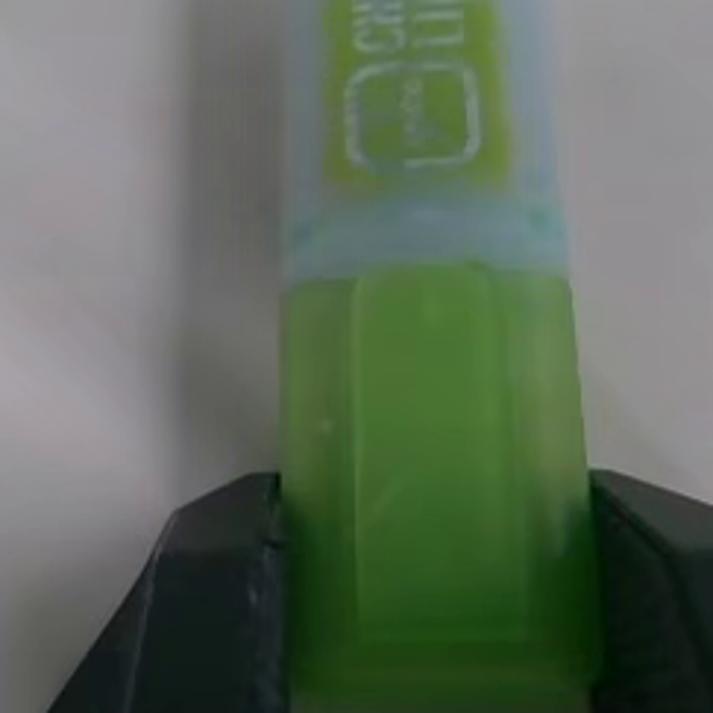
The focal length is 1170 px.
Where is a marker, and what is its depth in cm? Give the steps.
Position in the image: (435, 482)
Edge pixels: (286, 212), (559, 199)
Apparent size = √((559 - 286)² + (212 - 199)²) = 273 px
Real size ≈ 2.1 cm
Distance = focal length × real size / apparent size = 1170 × 2.1 / 273 = 9.0 cm
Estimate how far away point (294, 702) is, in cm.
9.1
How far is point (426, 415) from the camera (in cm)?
8.4
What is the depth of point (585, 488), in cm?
8.4
